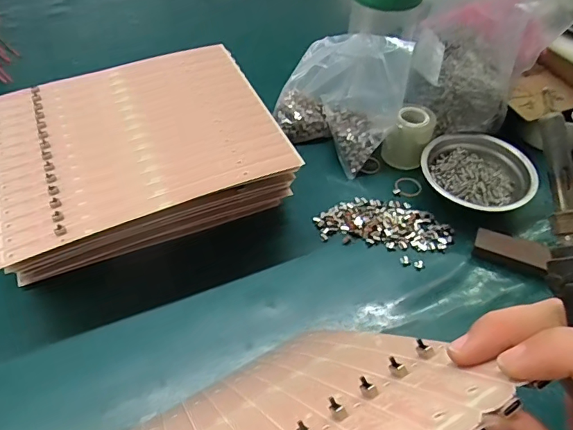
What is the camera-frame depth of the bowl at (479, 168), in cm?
55.3
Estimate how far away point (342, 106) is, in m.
0.524
